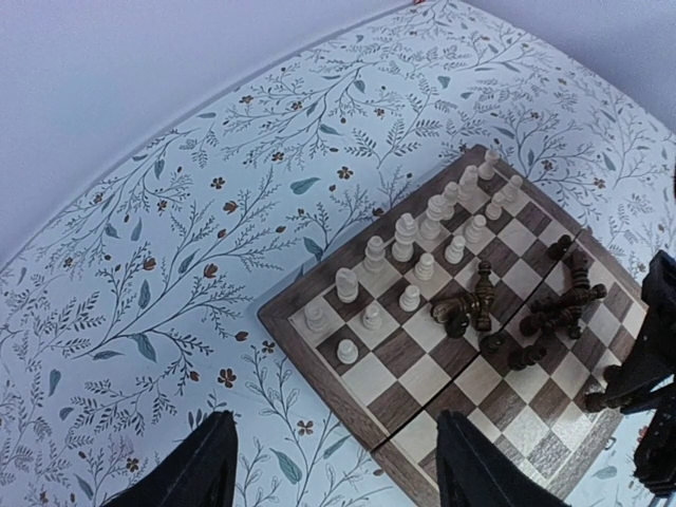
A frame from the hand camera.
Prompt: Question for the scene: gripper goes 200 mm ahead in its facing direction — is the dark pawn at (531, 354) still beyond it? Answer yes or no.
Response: no

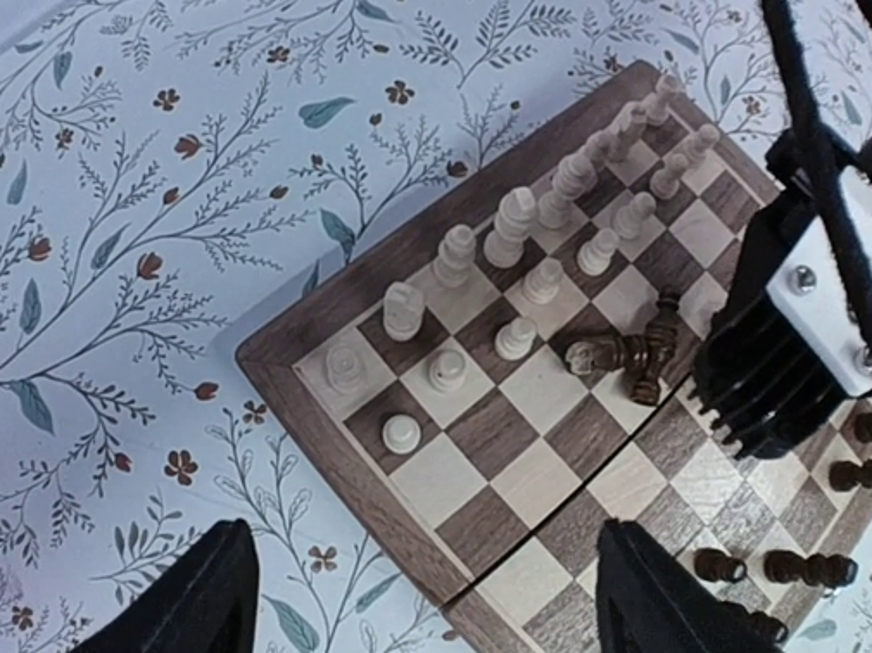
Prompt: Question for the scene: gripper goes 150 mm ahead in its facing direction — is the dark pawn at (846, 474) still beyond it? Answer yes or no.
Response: no

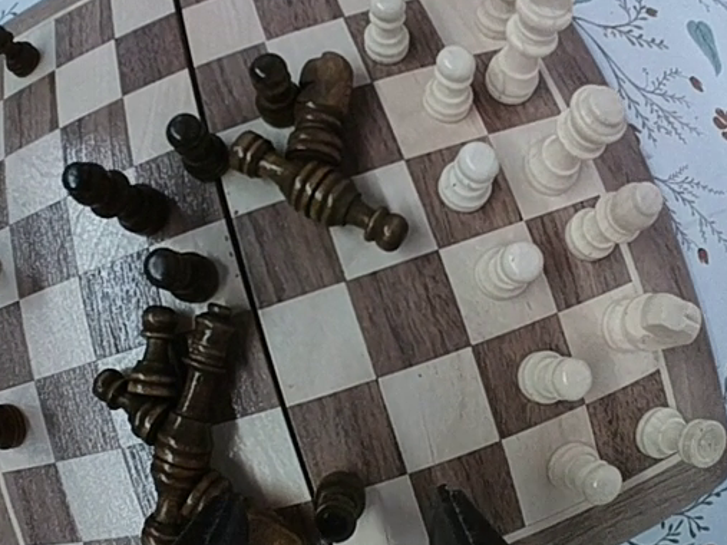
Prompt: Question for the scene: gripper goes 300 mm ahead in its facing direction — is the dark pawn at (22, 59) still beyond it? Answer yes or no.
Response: no

